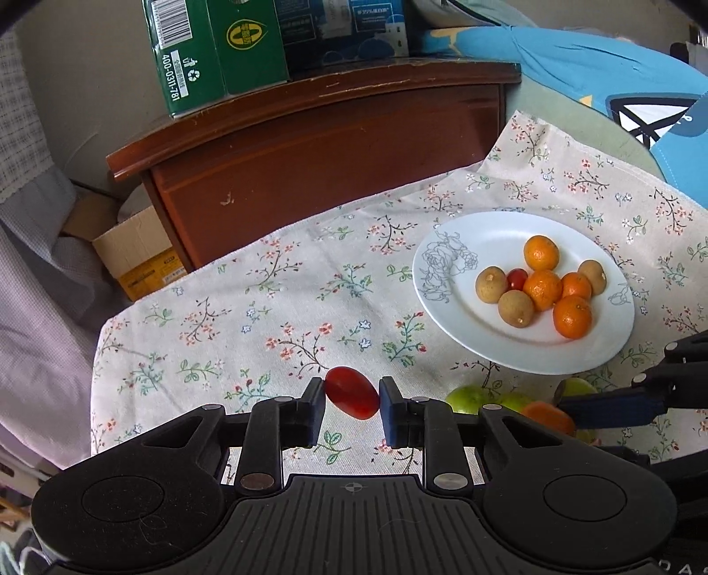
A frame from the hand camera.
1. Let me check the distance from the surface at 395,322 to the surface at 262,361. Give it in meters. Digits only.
0.108
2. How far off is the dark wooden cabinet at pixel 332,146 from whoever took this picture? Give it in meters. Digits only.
0.319
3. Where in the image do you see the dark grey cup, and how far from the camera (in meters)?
not found
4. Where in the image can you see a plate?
443,283
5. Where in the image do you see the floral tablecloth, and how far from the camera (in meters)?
275,319, 0.277 metres
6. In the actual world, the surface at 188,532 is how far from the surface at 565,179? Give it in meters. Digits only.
0.455
